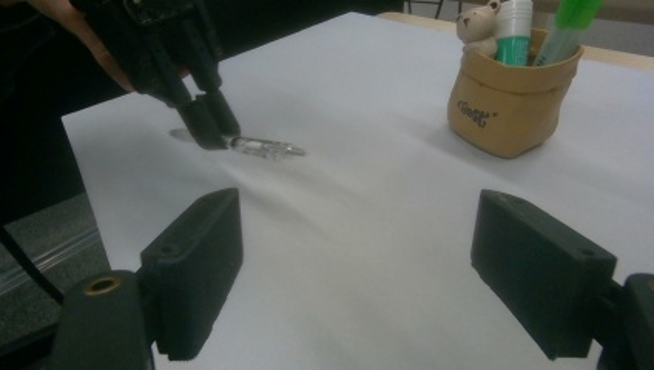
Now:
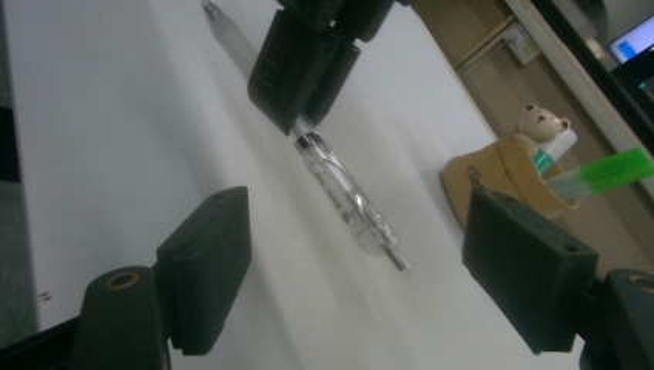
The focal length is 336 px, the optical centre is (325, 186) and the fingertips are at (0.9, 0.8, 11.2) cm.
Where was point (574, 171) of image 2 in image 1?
[553, 24]
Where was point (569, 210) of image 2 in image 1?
[579, 57]
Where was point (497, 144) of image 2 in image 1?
[461, 68]
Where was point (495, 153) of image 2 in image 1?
[464, 76]
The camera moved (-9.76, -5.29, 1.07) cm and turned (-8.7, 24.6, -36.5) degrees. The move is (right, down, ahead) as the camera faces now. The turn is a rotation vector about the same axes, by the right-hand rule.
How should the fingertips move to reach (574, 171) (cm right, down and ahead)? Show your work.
Match in image 1: (553, 24)
Lens distortion: small
Without the rotation = (553, 24) rotated by (8.7, -24.6, 36.5) degrees = (449, 106)
Disparity in x = 449 − 574 = -125 px
Pixels from centre = 449 − 325 = 124 px
Depth = (focal length × move right − pixels from centre × move ahead) ÷ disparity = (336 × (-9.76) − 124 × 1.07) ÷ (-125) = (-3279.36 − 132.68) ÷ (-125) = -3412.04 ÷ (-125) = 27.3 cm
Right of the camera ≈ 20.5 cm
Down from the camera ≈ -1.2 cm
From the fingertips = (right, down, depth) − fingertips = (20.5, -1.2, 27.3) − (0.9, 0.8, 11.2) = (19.6, -2.0, 16.1) cm
If I closed now, would that point be between the fingertips? no
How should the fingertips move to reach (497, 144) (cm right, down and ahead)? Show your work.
Match in image 1: (461, 68)
Lens distortion: small
Without the rotation = (461, 68) rotated by (8.7, -24.6, 36.5) degrees = (376, 84)
Disparity in x = 376 − 497 = -121 px
Pixels from centre = 376 − 325 = 51 px
Depth = (focal length × move right − pixels from centre × move ahead) ÷ disparity = (336 × (-9.76) − 51 × 1.07) ÷ (-121) = (-3279.36 − 54.57) ÷ (-121) = -3333.93 ÷ (-121) = 27.6 cm
Right of the camera = (x − centre x) × depth ÷ focal length = (497 − 325) × 27.6 ÷ 336 = 14.1 cm
Down from the camera = (y − centre y) × depth ÷ focal length = (144 − 186) × 27.6 ÷ 336 = -3.5 cm
From the fingertips = (right, down, depth) − fingertips = (14.1, -3.5, 27.6) − (0.9, 0.8, 11.2) = (13.2, -4.3, 16.4) cm
If I closed now, would that point be between the fingertips? no
